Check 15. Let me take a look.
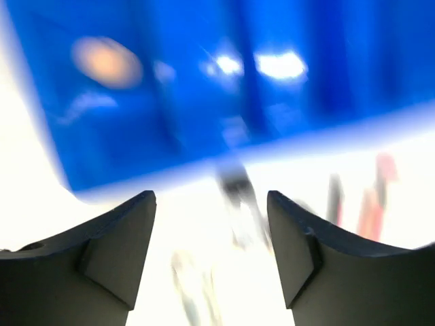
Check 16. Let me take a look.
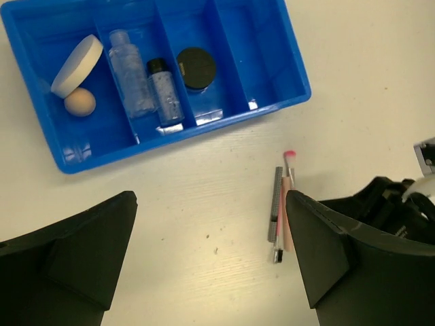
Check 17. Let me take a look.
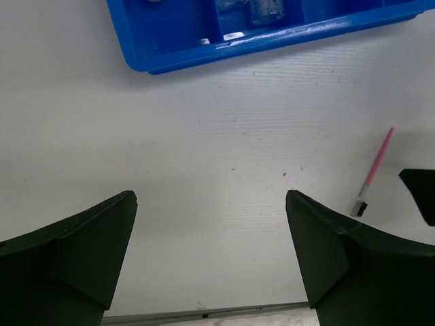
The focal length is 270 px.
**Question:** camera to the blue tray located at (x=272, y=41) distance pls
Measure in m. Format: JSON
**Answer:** {"answer_m": 0.240}

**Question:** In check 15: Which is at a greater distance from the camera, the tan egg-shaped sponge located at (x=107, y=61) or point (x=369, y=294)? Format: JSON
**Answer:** {"answer": "tan egg-shaped sponge located at (x=107, y=61)"}

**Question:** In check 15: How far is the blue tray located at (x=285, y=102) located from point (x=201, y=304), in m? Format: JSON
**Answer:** {"answer_m": 0.274}

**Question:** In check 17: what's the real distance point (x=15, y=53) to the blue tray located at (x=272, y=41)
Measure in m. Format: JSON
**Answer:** {"answer_m": 0.284}

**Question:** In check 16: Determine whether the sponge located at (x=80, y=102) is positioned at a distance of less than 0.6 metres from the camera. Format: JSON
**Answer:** {"answer": true}

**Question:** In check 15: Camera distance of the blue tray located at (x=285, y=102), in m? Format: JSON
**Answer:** {"answer_m": 0.286}

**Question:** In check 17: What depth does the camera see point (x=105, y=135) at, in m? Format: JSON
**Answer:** {"answer_m": 0.327}

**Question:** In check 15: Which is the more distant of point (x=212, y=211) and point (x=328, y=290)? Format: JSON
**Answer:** {"answer": "point (x=212, y=211)"}

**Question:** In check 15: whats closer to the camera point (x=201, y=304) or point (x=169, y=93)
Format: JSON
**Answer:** {"answer": "point (x=169, y=93)"}

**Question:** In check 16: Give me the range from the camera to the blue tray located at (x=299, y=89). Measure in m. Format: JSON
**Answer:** {"answer_m": 0.390}

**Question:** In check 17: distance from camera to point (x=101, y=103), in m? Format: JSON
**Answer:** {"answer_m": 0.318}

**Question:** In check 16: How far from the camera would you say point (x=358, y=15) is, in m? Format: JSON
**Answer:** {"answer_m": 0.509}

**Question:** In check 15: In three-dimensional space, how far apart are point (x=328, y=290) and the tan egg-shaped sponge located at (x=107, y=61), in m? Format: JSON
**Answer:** {"answer_m": 0.262}

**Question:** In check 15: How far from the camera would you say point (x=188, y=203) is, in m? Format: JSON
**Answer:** {"answer_m": 0.308}

